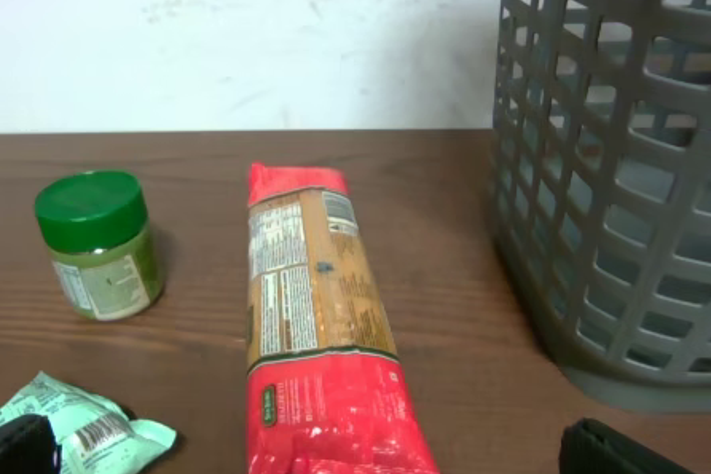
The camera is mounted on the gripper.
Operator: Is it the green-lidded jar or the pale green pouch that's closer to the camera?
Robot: The pale green pouch
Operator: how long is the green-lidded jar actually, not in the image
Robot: 9.9 centimetres
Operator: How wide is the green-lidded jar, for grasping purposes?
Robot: 6.1 centimetres
